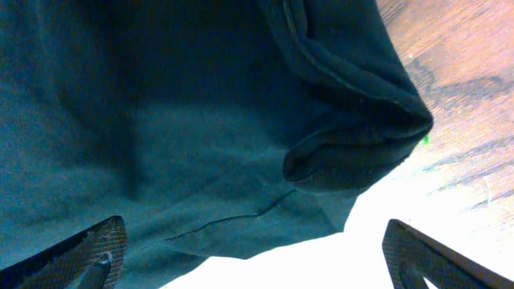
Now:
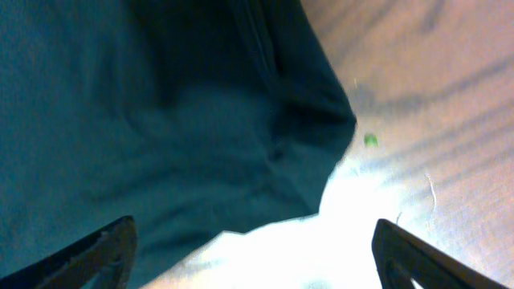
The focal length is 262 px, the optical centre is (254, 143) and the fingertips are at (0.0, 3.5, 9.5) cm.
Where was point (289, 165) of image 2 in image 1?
[313, 173]
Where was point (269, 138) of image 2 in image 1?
[287, 140]
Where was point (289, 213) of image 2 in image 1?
[306, 234]
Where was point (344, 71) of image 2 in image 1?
[397, 36]
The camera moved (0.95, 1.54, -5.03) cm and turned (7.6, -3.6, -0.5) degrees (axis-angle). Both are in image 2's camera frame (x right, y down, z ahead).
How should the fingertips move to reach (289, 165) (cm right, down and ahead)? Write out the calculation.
Match in image 1: (313, 173)
Lens distortion: small
Corrected for the turn = (313, 173) rotated by (-7.6, 3.6, 0.5) degrees = (332, 210)
Parallax in y = 210 − 165 = 45 px
Pixels from centre = 210 − 143 = 67 px
Depth = (focal length × move down − pixels from centre × move ahead) ÷ parallax = (262 × 1.54 − 67 × (-5.03)) ÷ 45 = (403.48 − (-337.01)) ÷ 45 = 740.49 ÷ 45 = 16.5 cm
Right of the camera = (x − centre x) × depth ÷ focal length = (289 − 254) × 16.5 ÷ 262 = 2.2 cm
Down from the camera = (y − centre y) × depth ÷ focal length = (165 − 143) × 16.5 ÷ 262 = 1.4 cm
Offset = (right, down, depth) − fingertips = (2.2, 1.4, 16.5) − (0.0, 3.5, 9.5) = (2.2, -2.1, 7.0) cm
Between the fingers? no
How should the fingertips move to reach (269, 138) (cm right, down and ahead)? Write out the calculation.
Match in image 1: (287, 140)
Lens distortion: small
Corrected for the turn = (287, 140) rotated by (-7.6, 3.6, 0.5) degrees = (304, 175)
Parallax in y = 175 − 138 = 37 px
Pixels from centre = 175 − 143 = 32 px
Depth = (focal length × move down − pixels from centre × move ahead) ÷ parallax = (262 × 1.54 − 32 × (-5.03)) ÷ 37 = (403.48 − (-160.96)) ÷ 37 = 564.44 ÷ 37 = 15.3 cm
Right of the camera = (x − centre x) × depth ÷ focal length = (269 − 254) × 15.3 ÷ 262 = 0.9 cm
Down from the camera = (y − centre y) × depth ÷ focal length = (138 − 143) × 15.3 ÷ 262 = -0.3 cm
Offset = (right, down, depth) − fingertips = (0.9, -0.3, 15.3) − (0.0, 3.5, 9.5) = (0.9, -3.8, 5.8) cm
Between the fingers? no
